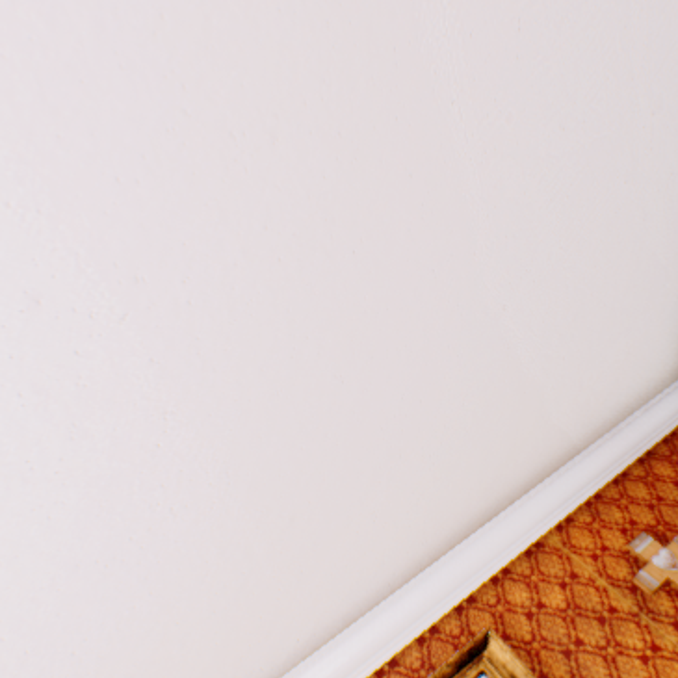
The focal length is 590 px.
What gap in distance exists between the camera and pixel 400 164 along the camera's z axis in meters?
2.10

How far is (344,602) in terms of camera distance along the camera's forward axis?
3099mm

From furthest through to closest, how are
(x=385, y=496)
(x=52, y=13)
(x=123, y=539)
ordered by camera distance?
(x=385, y=496)
(x=123, y=539)
(x=52, y=13)

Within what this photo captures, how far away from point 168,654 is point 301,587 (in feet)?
2.01

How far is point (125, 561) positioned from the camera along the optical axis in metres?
2.25

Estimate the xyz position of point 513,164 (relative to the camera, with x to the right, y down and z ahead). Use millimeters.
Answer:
(732, -724, 2385)

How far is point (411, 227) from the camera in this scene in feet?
7.39

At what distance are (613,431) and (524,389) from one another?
1199 mm

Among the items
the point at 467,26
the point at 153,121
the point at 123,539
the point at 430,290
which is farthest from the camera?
the point at 430,290

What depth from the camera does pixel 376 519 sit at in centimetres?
293

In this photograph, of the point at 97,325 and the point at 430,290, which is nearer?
the point at 97,325

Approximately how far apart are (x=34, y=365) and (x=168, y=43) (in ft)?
3.09

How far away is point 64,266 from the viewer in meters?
1.70

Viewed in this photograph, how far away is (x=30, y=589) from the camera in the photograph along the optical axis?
2.09 m

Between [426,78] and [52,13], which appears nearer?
[52,13]

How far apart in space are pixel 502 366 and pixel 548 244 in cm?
66

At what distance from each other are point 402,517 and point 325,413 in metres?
0.94

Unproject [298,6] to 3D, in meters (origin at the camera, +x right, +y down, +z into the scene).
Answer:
(-0.10, -0.94, 1.70)

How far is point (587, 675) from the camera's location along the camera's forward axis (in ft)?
9.31

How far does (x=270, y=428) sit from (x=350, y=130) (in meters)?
1.13

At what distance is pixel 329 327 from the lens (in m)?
2.26

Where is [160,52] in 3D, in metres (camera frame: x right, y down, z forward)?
(-0.44, -0.73, 1.59)
